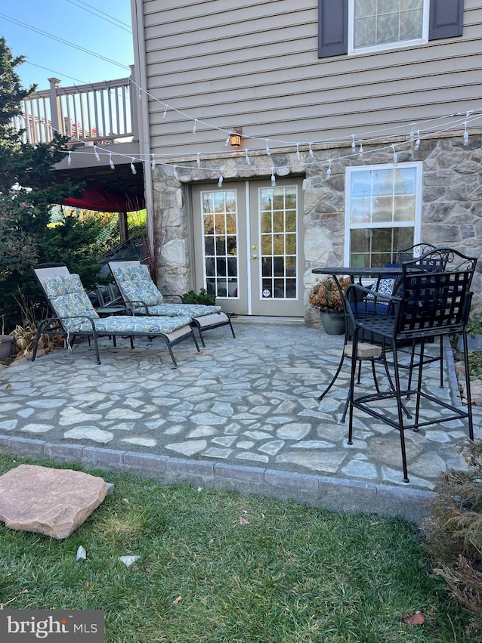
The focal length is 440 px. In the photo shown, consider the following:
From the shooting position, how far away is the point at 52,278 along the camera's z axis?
4738mm

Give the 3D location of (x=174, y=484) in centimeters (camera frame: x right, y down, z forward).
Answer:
(-35, 86, 234)

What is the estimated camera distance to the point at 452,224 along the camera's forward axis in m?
5.34

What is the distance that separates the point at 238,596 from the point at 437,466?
4.19 ft

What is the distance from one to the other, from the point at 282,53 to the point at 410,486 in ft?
18.5

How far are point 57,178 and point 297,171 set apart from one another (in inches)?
178

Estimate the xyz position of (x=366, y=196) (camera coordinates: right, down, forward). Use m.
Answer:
(1.60, -1.59, 5.66)

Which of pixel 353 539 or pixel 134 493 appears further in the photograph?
pixel 134 493

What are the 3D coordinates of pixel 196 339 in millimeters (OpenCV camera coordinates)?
(-538, 217, 5320)

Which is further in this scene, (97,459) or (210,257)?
(210,257)

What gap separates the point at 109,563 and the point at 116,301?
4.60m

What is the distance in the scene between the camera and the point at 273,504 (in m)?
2.14

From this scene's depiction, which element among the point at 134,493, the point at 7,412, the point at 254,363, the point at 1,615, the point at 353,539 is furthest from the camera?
the point at 254,363

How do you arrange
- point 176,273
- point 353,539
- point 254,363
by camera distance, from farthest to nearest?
point 176,273 → point 254,363 → point 353,539

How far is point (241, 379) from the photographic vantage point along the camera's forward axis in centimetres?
387

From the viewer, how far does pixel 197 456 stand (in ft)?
8.20

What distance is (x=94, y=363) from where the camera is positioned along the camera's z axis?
4574 millimetres

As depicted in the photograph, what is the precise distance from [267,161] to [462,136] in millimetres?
2394

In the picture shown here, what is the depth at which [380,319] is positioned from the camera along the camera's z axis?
9.31ft

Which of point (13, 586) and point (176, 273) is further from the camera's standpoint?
point (176, 273)

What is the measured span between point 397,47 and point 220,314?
12.4 feet

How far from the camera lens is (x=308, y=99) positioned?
577cm

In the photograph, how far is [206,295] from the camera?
634cm
